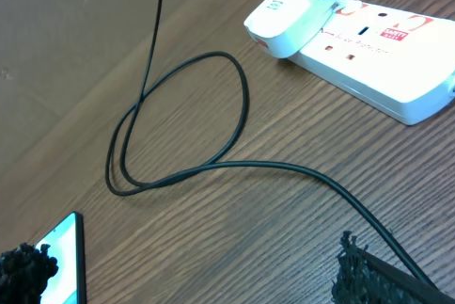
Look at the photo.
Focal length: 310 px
Tool tip moves 200mm along its heading. Still short of the phone afterwards?
no
pointing at the phone: required horizontal and vertical move
Roughly is fine.
122mm to the left and 168mm down
